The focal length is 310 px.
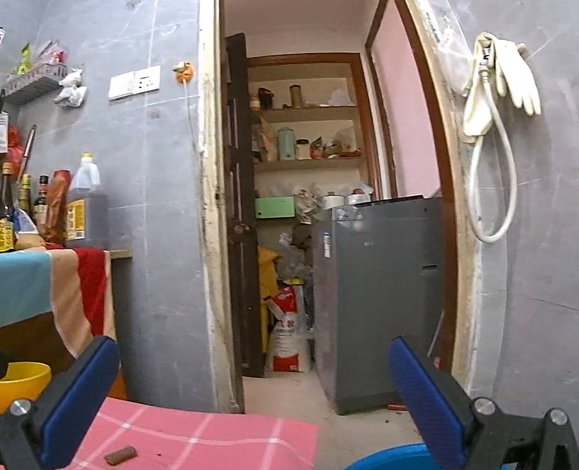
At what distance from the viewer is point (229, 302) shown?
2.682 ft

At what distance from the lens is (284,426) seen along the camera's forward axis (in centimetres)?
34.7

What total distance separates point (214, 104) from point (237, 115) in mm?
878

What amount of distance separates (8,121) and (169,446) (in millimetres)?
1065

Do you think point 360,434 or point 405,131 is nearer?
point 360,434

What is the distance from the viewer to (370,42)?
177.9 cm

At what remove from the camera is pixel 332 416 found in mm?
1137

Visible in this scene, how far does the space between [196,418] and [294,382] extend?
1242 millimetres

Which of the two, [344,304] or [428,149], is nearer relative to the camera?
[344,304]

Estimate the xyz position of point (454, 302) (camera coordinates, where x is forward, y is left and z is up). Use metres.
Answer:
(0.826, -0.499, -0.190)

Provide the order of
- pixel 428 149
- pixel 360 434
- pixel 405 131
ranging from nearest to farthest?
pixel 360 434
pixel 428 149
pixel 405 131

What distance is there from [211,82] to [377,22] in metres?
1.408

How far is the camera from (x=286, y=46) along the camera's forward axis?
2.015 m

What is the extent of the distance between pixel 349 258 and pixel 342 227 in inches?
4.47

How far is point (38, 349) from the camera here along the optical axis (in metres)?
0.402

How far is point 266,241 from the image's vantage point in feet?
5.996

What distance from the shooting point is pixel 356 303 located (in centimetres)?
112.8

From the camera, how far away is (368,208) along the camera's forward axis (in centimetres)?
113.9

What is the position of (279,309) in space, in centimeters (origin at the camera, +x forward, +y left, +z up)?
(165.8, 5.1, -39.9)

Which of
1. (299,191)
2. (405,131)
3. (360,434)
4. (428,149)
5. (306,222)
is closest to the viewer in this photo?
(360,434)

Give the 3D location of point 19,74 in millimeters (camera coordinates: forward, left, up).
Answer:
(664, 900, 586)

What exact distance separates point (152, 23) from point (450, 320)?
132.7 centimetres

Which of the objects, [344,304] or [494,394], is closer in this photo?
[494,394]
